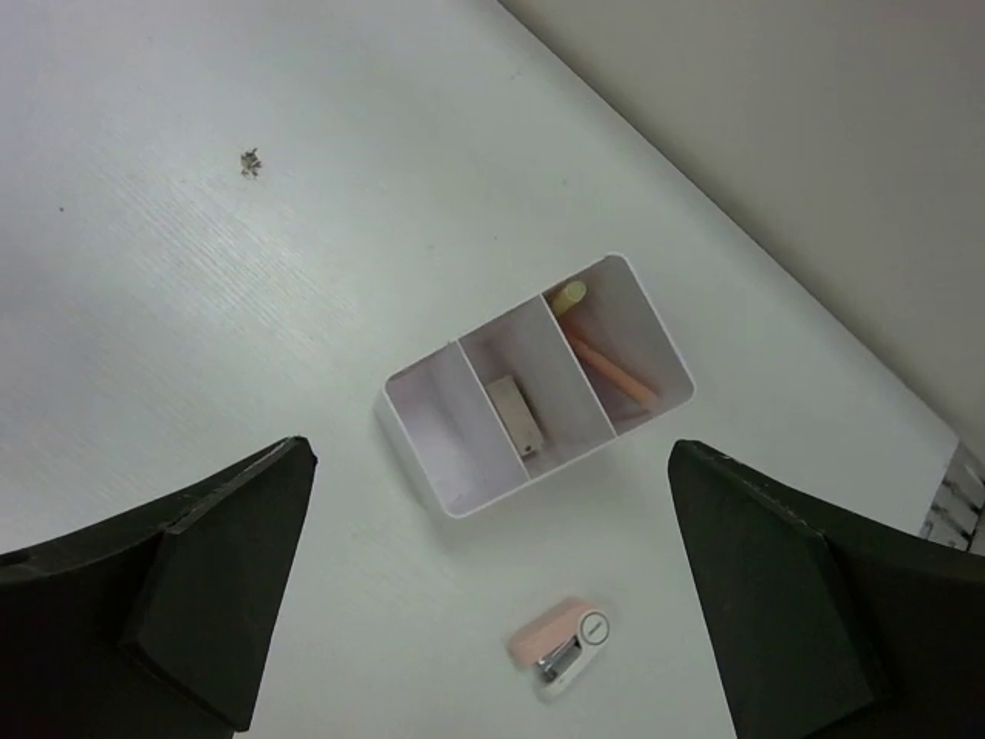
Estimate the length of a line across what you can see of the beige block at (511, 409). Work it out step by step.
Actual size ≈ 5.7 cm
Edge pixels: (497, 380), (534, 453)
Size in pixels = √((534 - 497)² + (453 - 380)²) = 82 px
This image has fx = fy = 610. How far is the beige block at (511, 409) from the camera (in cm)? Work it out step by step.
Depth = focal length · actual size / size in pixels = 610 · 5.7 / 82 = 42.4 cm
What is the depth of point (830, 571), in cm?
7.7
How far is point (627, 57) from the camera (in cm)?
48.7
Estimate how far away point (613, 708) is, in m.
0.421
